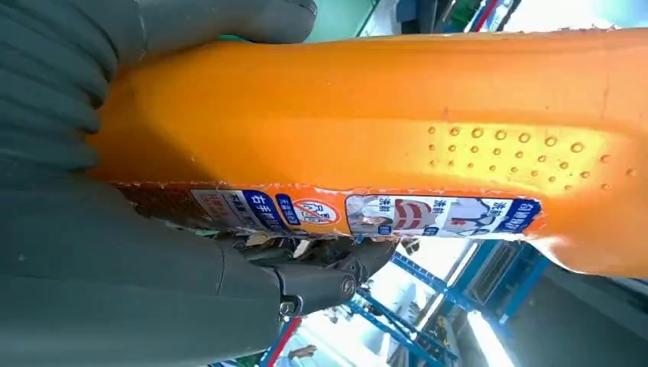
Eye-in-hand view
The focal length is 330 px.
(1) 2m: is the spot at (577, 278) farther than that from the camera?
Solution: yes
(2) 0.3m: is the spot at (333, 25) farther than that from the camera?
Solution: yes
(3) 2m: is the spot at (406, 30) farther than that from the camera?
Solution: no
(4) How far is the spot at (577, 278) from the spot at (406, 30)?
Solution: 408.7cm
